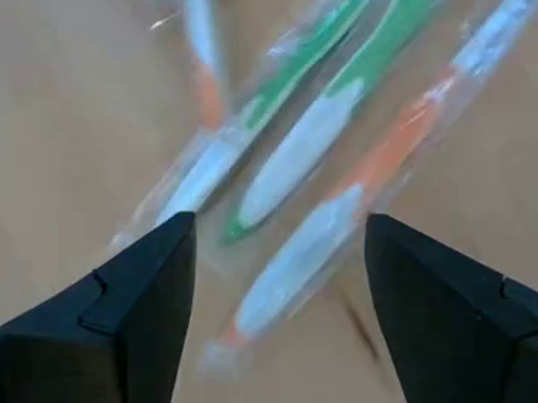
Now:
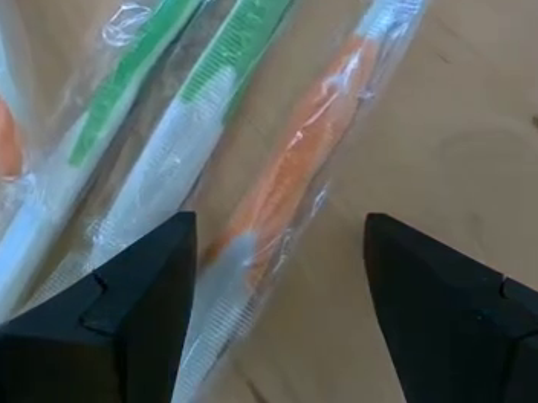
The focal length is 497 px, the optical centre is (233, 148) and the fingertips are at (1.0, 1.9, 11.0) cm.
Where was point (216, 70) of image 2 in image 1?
[352, 79]
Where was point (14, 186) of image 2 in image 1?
[205, 136]
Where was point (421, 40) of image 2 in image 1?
[498, 75]
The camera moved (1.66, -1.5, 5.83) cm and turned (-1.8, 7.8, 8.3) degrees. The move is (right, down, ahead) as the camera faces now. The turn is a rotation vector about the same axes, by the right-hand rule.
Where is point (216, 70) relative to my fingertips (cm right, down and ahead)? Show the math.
Match in image 1: (352, 79)
Lens distortion: small
Corrected for the turn = (352, 79) rotated by (1.8, -7.8, -8.3) degrees = (271, 53)
Parallax in x = 271 - 216 = 55 px
Pixels from centre = 271 - 233 = 38 px
Depth = (focal length × move right - pixels from centre × move ahead) / parallax = (497 × 1.66 - 38 × 5.83) / 55 = (825.02 - 221.54) / 55 = 603.48 / 55 = 11.0 cm
Right of the camera = (x - centre x) × depth / focal length = (216 - 233) × 11.0 / 497 = -0.4 cm
Down from the camera = (y - centre y) × depth / focal length = (70 - 148) × 11.0 / 497 = -1.7 cm
Offset = (right, down, depth) - fingertips = (-0.4, -1.7, 11.0) - (1.0, 1.9, 11.0) = (-1.4, -3.6, 0.0) cm
Is that point where the fingertips would close? no
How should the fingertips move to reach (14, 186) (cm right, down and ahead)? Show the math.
Match in image 1: (205, 136)
Lens distortion: small
Corrected for the turn = (205, 136) rotated by (1.8, -7.8, -8.3) degrees = (134, 129)
Parallax in x = 134 - 14 = 120 px
Pixels from centre = 134 - 233 = -99 px
Depth = (focal length × move right - pixels from centre × move ahead) / parallax = (497 × 1.66 - (-99) × 5.83) / 120 = (825.02 - (-577.17)) / 120 = 1402.19 / 120 = 11.7 cm
Right of the camera = (x - centre x) × depth / focal length = (14 - 233) × 11.7 / 497 = -5.2 cm
Down from the camera = (y - centre y) × depth / focal length = (186 - 148) × 11.7 / 497 = 0.9 cm
Offset = (right, down, depth) - fingertips = (-5.2, 0.9, 11.7) - (1.0, 1.9, 11.0) = (-6.2, -1.0, 0.7) cm
Is that point where the fingertips would close? no
